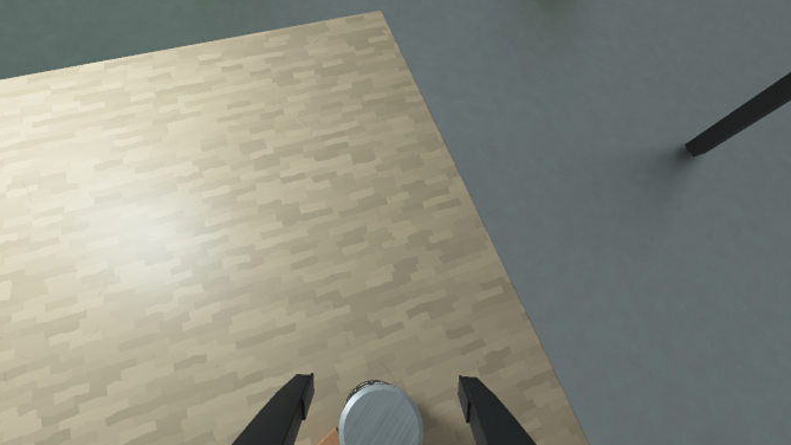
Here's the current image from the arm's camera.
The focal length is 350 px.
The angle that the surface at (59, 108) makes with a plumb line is 90°.
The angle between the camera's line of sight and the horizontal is 66°.
